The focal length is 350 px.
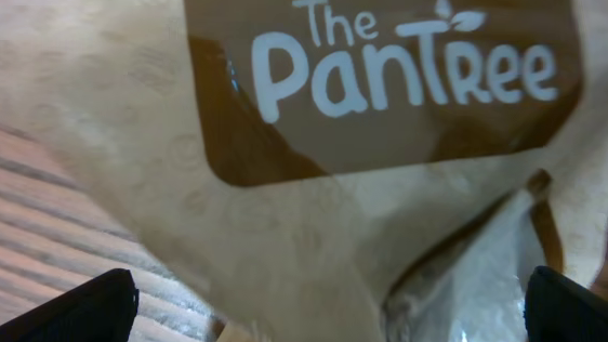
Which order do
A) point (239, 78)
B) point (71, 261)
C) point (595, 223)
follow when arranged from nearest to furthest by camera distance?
point (239, 78) → point (595, 223) → point (71, 261)

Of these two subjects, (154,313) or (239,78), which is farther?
(154,313)

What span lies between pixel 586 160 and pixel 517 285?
41mm

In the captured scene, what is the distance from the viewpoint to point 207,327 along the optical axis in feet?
0.427

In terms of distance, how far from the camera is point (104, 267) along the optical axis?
12.1cm

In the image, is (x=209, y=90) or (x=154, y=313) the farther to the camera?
(x=154, y=313)

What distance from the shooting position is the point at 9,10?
0.060 meters

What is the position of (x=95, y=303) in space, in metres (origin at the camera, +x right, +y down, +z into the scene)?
(-0.044, 0.028, 0.074)

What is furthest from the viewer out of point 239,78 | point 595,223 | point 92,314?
point 595,223

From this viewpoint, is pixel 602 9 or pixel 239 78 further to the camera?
pixel 602 9

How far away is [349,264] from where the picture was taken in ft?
0.180

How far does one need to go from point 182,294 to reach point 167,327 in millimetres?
17

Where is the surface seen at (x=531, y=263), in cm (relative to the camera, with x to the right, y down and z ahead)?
(6.3, 2.6, 9.8)

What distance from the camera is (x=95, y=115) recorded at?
5.7cm

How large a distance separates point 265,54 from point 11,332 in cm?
6.1

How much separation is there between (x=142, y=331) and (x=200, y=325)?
2.2 centimetres

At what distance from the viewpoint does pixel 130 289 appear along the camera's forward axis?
0.091 m

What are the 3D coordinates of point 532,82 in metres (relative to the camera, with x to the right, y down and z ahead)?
(0.040, -0.015, 0.061)

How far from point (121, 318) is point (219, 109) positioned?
2.55 inches

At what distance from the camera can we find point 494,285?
0.097 meters

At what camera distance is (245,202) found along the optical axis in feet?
0.174

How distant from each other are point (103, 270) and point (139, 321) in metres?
0.024

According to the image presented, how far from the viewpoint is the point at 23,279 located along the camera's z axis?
0.403 feet
